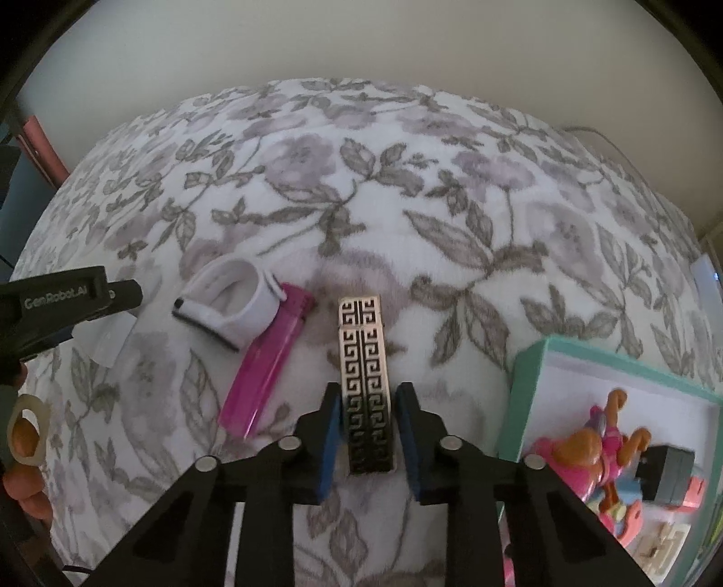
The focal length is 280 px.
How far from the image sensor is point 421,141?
19.9 centimetres

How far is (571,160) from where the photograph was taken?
20.0 centimetres

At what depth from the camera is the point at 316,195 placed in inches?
6.92

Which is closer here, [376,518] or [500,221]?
[376,518]

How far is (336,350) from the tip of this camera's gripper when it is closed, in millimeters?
27

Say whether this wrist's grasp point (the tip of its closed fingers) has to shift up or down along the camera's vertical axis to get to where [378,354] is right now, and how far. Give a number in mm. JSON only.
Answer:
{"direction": "up", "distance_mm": 21}

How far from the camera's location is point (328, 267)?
0.504ft

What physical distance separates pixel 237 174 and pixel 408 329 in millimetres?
188

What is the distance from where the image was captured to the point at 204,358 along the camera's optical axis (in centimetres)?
13.6

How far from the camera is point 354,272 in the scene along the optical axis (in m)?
0.152

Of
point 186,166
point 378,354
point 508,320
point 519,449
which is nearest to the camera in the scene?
point 519,449

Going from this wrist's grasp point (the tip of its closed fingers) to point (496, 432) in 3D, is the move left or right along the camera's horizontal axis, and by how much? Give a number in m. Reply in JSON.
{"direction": "right", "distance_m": 0.063}

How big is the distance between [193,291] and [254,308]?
50mm

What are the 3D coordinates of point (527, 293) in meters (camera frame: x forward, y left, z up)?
(0.143, -0.094, 0.014)

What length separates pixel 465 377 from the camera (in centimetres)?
13.0

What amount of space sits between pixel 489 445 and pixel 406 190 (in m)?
0.164

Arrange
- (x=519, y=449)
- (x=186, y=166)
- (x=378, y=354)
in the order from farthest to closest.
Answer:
(x=186, y=166), (x=378, y=354), (x=519, y=449)

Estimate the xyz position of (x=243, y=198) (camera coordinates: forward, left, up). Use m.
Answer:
(0.179, 0.092, 0.089)

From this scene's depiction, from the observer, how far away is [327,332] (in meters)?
0.141

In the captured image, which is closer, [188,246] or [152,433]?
[152,433]

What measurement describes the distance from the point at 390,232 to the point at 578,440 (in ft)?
0.484

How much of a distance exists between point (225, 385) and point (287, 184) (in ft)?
0.474

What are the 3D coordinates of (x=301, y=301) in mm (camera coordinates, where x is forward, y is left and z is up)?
(136, 32, 8)

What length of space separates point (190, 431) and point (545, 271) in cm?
23.2

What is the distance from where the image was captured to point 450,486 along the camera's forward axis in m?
0.061

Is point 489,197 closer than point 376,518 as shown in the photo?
No

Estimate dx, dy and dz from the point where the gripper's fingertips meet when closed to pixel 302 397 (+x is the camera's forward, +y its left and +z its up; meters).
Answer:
(0.000, 0.033, -0.002)
